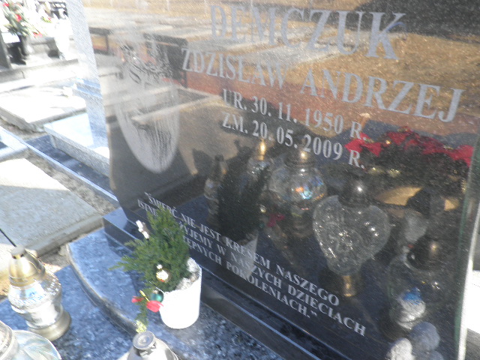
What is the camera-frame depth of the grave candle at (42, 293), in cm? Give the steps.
Opposite edges: (11, 253), (70, 326)
Actual size across the line of sight ≈ 23.9 cm
Size in pixels = sqrt((70 - 11)^2 + (326 - 253)^2) = 94 px
Focal length ≈ 370 px
Depth = focal length * actual size / size in pixels = 370 * 23.9 / 94 = 94.1 cm
